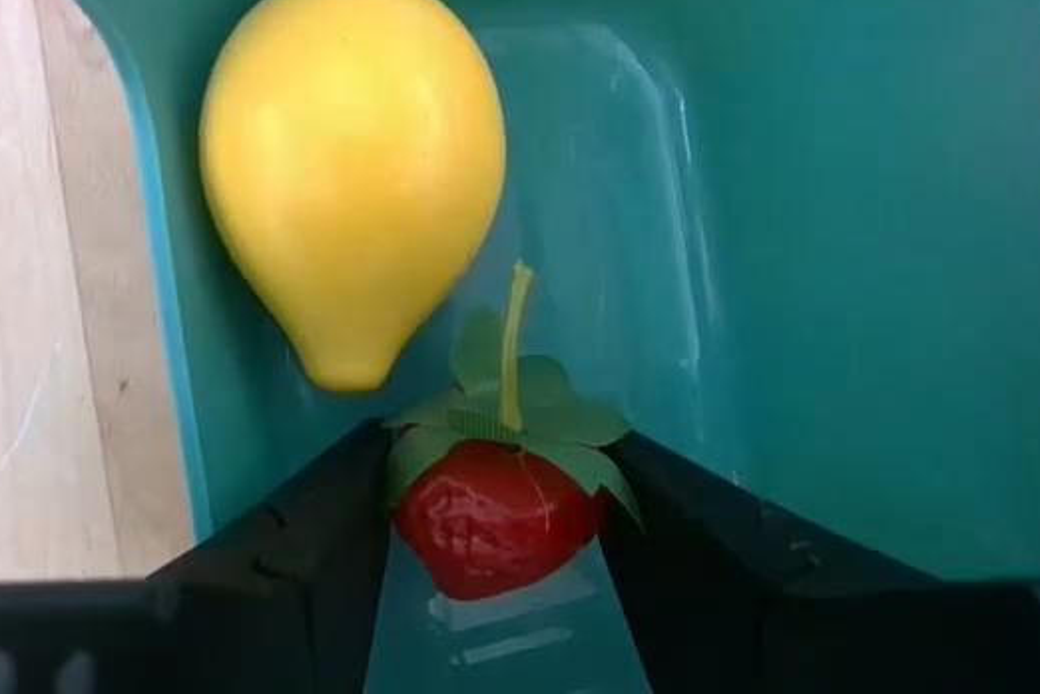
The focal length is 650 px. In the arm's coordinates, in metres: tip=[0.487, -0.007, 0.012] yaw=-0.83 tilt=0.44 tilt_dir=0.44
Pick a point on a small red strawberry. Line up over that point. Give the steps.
Small red strawberry: pixel (501, 477)
Spot straight below the gripper: (497, 453)
Gap right in the image ≈ -0.004 m
Gap up in the image ≈ 0.000 m
Image right, in the arm's axes = (cos(yaw), sin(yaw)) = (cos(-0.83), sin(-0.83)) = (0.675, -0.738)
Image up, in the arm's axes = (-sin(yaw), cos(yaw)) = (0.738, 0.675)
Move = gap right · image right + gap up · image up = -0.004 · (0.675, -0.738) + 0.000 · (0.738, 0.675) = (-0.003, 0.003) m
Target = tip + move = (0.487, -0.007) + (-0.003, 0.003) = (0.484, -0.004) m
Distance to move = √((-0.003)² + 0.003²) = 0.004 m
Lined up to begin with (within 0.02 m)? 0.004 < 0.02, so yes
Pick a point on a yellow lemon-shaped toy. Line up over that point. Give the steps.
Yellow lemon-shaped toy: pixel (349, 112)
Spot straight below the gripper: (497, 453)
Gap right in the image ≈ -0.025 m
Gap up in the image ≈ 0.046 m
Image right, in the arm's axes = (cos(yaw), sin(yaw)) = (cos(-0.83), sin(-0.83)) = (0.675, -0.738)
Image up, in the arm's axes = (-sin(yaw), cos(yaw)) = (0.738, 0.675)
Move = gap right · image right + gap up · image up = -0.025 · (0.675, -0.738) + 0.046 · (0.738, 0.675) = (0.017, 0.050) m
Target = tip + move = (0.487, -0.007) + (0.017, 0.050) = (0.504, 0.043) m
Distance to move = √(0.017² + 0.050²) = 0.053 m
Lined up to begin with (within 0.02 m)? 0.053 ≥ 0.02, so no
